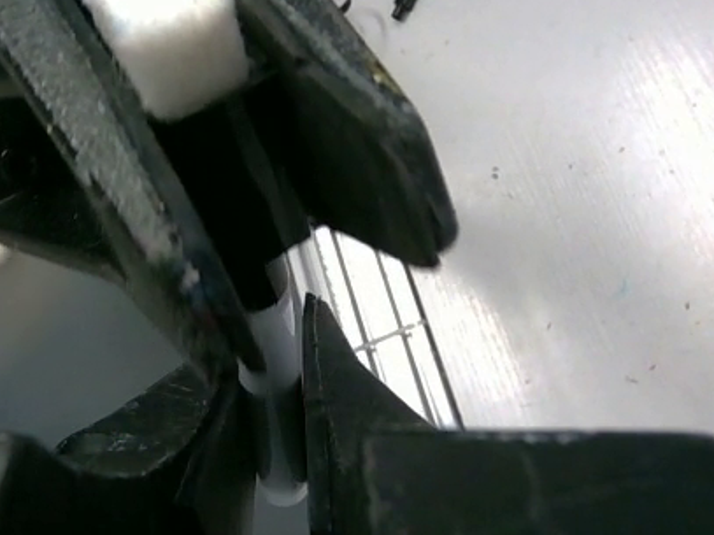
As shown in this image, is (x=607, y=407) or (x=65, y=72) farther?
(x=607, y=407)

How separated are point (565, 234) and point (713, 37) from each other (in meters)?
0.16

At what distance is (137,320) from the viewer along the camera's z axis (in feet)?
2.02

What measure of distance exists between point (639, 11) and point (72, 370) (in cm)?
56.4

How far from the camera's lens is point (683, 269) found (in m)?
0.43

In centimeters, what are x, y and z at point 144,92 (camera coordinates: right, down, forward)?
(-1.9, -1.6, 6.0)

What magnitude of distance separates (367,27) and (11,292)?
1.501 ft

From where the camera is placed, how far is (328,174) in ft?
0.21

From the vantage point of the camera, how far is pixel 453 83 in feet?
1.73

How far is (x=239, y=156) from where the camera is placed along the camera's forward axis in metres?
0.07

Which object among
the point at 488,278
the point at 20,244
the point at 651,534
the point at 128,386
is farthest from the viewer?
the point at 128,386

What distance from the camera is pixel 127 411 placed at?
0.281ft

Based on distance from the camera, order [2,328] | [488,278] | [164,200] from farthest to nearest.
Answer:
[2,328] > [488,278] > [164,200]

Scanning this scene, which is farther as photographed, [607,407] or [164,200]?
[607,407]

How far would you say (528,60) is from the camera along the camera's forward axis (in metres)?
0.50

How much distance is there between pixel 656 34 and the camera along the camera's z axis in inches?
18.38

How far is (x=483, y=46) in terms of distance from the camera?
0.52 meters

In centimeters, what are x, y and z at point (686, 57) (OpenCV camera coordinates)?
(21.5, -13.8, 45.6)

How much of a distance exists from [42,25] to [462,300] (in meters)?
0.45

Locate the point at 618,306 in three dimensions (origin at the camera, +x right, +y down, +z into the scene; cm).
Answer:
(16.3, 2.4, 44.6)

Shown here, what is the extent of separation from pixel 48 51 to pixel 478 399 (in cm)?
44.1

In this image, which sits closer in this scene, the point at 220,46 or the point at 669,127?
the point at 220,46

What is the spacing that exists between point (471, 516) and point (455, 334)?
462 mm
